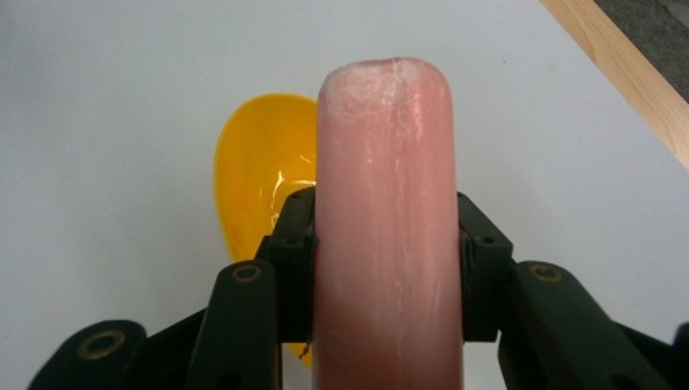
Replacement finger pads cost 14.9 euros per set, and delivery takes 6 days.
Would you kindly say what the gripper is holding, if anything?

The gripper is holding a pink, sausage-shaped object.

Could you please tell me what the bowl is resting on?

The bowl is resting on a white surface.

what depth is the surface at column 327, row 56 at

22.6 centimeters.

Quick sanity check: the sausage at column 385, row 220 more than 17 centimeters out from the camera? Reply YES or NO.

NO.

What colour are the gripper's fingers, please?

Black

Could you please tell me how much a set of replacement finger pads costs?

14.9 euros

